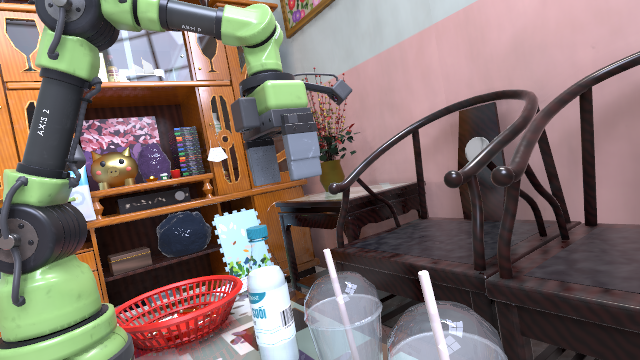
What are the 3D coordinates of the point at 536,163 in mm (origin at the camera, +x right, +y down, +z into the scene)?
(807, -61, 1295)

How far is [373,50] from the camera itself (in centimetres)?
187.2

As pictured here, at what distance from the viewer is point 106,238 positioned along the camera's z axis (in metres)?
2.223

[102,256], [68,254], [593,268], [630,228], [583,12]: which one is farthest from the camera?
[102,256]

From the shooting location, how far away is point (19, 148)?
167.4cm

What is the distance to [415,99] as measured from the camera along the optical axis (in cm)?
169.9

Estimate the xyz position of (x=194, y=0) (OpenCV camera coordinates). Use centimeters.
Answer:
(-86.3, -123.4, 238.8)

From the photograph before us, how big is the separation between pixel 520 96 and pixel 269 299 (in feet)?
3.619

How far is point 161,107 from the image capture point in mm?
2456

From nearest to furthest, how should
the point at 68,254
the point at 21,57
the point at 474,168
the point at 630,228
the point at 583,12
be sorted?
the point at 68,254
the point at 474,168
the point at 630,228
the point at 583,12
the point at 21,57

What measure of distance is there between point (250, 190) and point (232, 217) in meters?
0.210

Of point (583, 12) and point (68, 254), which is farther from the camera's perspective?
point (583, 12)

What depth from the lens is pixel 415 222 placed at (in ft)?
5.063

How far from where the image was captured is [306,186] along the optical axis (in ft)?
8.789

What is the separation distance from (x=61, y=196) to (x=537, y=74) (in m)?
1.423

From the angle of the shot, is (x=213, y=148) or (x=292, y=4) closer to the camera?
(x=213, y=148)

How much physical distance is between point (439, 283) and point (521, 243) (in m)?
0.285

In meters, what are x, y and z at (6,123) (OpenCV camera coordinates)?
(-1.492, -0.269, 1.654)

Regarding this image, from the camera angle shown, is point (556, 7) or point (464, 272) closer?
point (464, 272)

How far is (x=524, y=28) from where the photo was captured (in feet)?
4.109

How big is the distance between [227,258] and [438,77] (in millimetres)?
1533

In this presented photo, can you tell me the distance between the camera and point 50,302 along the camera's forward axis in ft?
1.211

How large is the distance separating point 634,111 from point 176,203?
2.097m
